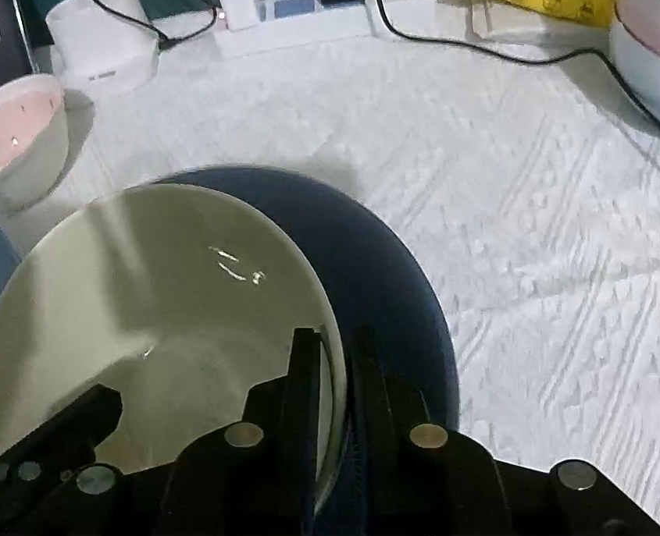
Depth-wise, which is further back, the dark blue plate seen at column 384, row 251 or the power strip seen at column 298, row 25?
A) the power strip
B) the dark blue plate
A
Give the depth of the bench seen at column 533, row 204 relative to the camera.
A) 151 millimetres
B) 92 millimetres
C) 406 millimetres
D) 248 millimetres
D
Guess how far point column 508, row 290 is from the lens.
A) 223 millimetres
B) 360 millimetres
A
